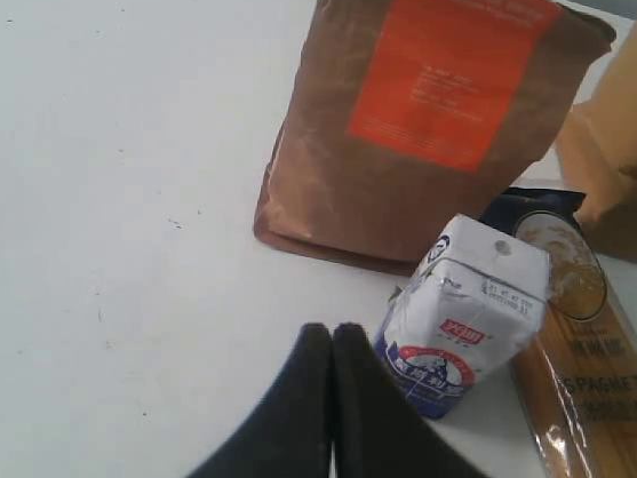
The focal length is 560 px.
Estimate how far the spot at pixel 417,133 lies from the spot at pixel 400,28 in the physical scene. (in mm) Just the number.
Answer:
48
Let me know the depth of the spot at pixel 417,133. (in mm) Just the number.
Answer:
259
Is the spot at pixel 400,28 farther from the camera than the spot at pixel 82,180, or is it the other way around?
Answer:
spot at pixel 82,180
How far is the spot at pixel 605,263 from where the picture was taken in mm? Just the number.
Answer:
394
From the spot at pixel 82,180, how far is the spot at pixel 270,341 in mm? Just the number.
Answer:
144
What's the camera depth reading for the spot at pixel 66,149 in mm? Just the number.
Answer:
336
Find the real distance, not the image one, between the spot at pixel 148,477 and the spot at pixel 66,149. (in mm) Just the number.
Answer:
196
